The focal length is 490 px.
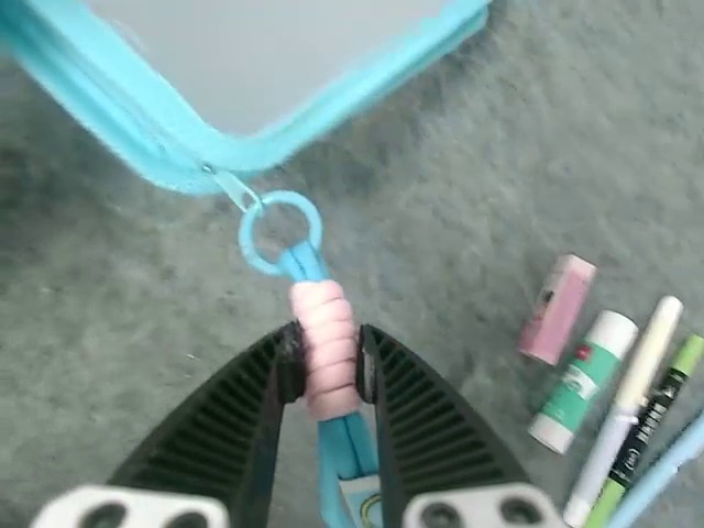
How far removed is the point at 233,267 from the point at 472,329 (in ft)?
0.429

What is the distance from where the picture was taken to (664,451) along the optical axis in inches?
11.51

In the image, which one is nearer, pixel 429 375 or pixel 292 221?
pixel 429 375

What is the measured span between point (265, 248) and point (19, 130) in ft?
0.402

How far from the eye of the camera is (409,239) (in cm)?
26.6

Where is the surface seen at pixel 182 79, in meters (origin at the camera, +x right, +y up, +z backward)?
(-0.087, 0.089, -0.240)

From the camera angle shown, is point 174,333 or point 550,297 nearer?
point 174,333

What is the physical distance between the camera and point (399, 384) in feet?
0.360

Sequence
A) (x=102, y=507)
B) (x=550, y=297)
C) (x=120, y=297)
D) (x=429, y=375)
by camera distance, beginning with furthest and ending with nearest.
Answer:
(x=550, y=297) > (x=120, y=297) > (x=429, y=375) > (x=102, y=507)

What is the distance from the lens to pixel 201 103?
0.796ft

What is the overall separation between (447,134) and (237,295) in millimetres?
142

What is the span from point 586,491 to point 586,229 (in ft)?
0.481

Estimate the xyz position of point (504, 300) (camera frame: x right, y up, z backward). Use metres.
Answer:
(0.079, -0.020, -0.276)

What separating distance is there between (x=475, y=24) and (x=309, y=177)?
0.417ft

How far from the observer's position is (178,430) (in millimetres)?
90

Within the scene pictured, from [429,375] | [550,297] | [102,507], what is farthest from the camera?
[550,297]

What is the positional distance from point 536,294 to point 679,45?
0.188 metres

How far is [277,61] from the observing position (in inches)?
9.96

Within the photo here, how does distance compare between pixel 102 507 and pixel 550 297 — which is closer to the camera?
pixel 102 507

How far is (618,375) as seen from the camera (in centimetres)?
28.8

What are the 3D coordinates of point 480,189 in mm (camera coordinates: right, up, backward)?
(66, 42, -277)

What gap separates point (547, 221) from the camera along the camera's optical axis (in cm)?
28.5

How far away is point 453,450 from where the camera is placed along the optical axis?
0.090 metres
